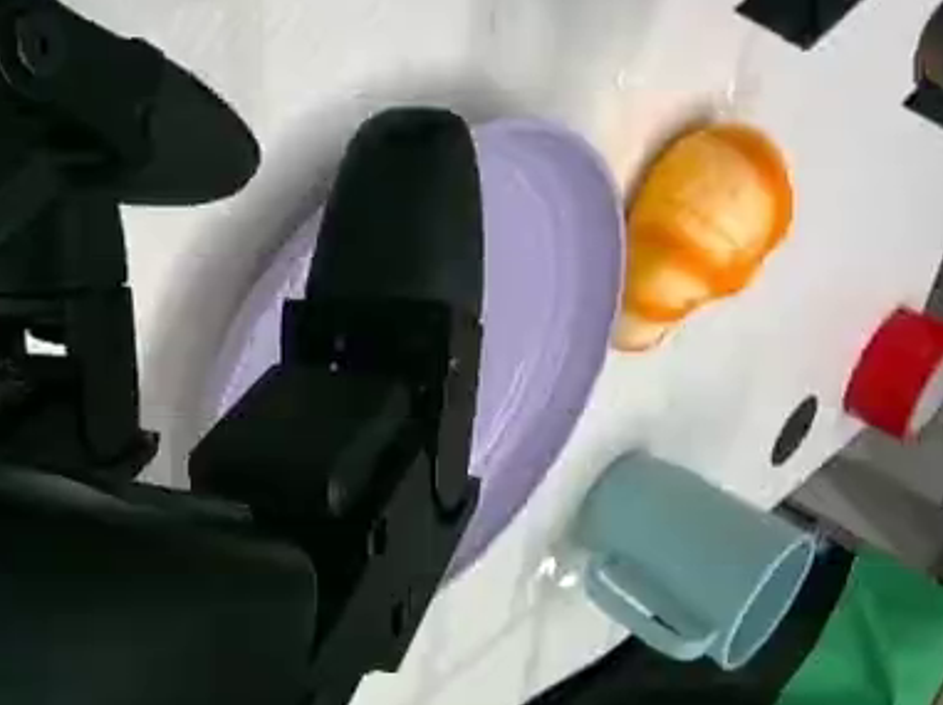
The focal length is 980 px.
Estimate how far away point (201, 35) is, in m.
0.234
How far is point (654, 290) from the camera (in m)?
0.395
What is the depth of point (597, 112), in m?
0.358
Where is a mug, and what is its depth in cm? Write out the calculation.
Location: (694, 570)
Edges: (579, 512), (783, 617)
Size in pixels = √((783 - 579)² + (617 - 512)²) = 229 px
Actual size ≈ 11.5 cm
Depth = focal length · actual size / size in pixels = 980 · 11.5 / 229 = 49.2 cm
